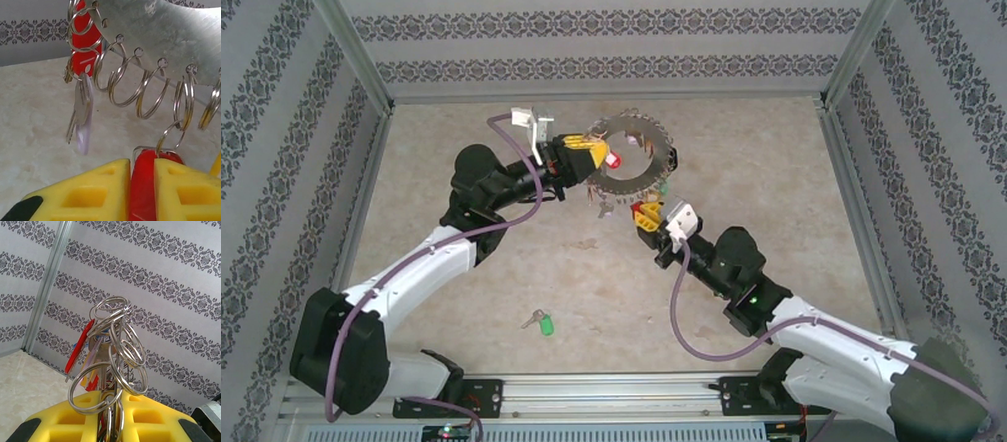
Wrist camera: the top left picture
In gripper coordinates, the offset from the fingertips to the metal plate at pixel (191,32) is 1 inch to the right, 2 inches up and 1 inch forward.
